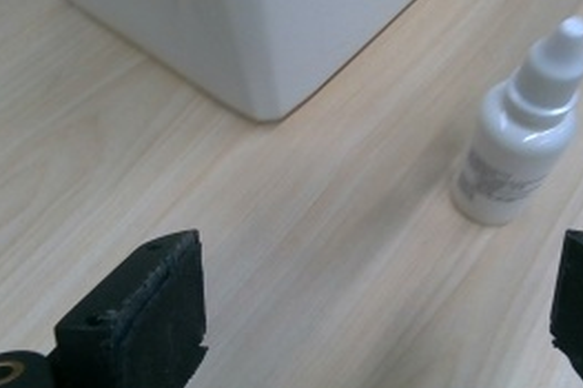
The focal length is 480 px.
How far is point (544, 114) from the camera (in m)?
0.139
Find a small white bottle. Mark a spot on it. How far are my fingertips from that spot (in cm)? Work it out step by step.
Where the fingertips would meet: pixel (380, 253), depth: about 11.2 cm
Small white bottle: pixel (524, 134), depth: about 14.6 cm
Forward = object depth - fingertip depth = 14.6 - 11.2 = 3.4 cm
Right of the fingertips: about 4.7 cm
Down from the fingertips: about -3.4 cm
Total distance = sqrt(forward^2 + right^2 + down^2) = sqrt(3.4^2 + 4.7^2 + (-3.4)^2) = 6.7 cm
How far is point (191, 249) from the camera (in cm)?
9.1
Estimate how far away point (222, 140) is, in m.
0.212
